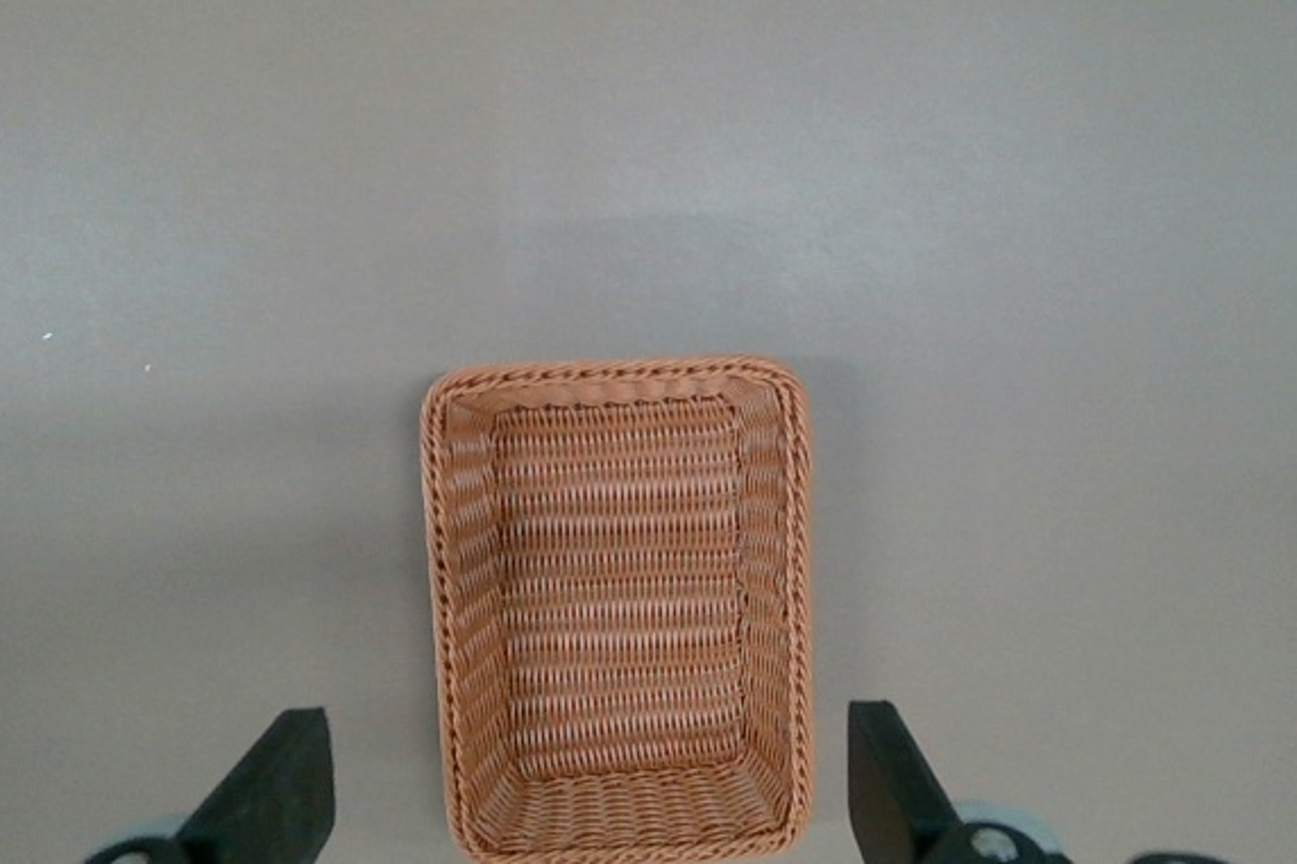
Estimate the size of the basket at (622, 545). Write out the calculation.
True span ≈ 33.5 cm
Edge pixels: (612, 361), (627, 862)
Span in pixels = √((627 − 612)² + (862 − 361)²) = 501 px
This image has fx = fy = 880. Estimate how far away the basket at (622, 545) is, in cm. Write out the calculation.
Depth = focal length × true span ÷ span in pixels = 880 × 33.5 ÷ 501 = 58.8 cm
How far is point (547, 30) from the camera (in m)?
0.583
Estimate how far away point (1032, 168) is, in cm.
59.6
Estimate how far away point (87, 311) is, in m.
0.602
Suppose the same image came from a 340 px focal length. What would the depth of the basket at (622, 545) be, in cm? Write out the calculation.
Depth = focal length × true span ÷ span in pixels = 340 × 33.5 ÷ 501 = 22.7 cm
